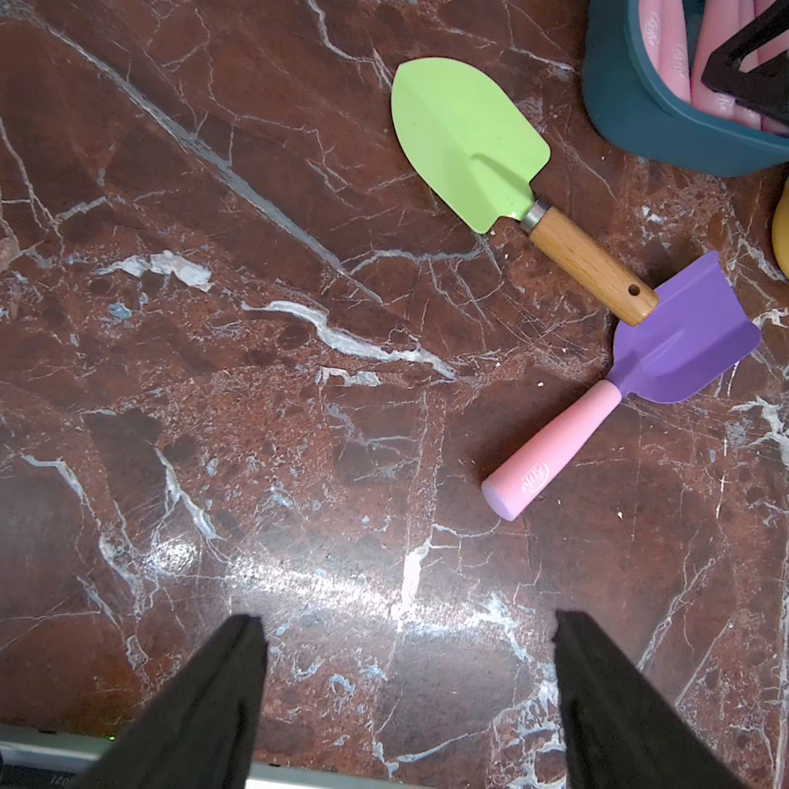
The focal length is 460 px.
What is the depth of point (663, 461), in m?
0.305
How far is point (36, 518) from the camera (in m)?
0.234
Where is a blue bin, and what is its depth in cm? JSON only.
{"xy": [639, 116], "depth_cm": 25.0}
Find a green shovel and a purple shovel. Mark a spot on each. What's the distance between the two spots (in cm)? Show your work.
Green shovel: pixel (471, 145), depth ≈ 27.2 cm
Purple shovel: pixel (676, 352), depth ≈ 29.6 cm
Gap across the image ≈ 17.7 cm
Depth gap = 29.6 − 27.2 = 2.4 cm
Distance = √(gap across the image² + depth gap²) = √(17.7² + 2.4²) = 17.9 cm
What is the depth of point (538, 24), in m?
0.281
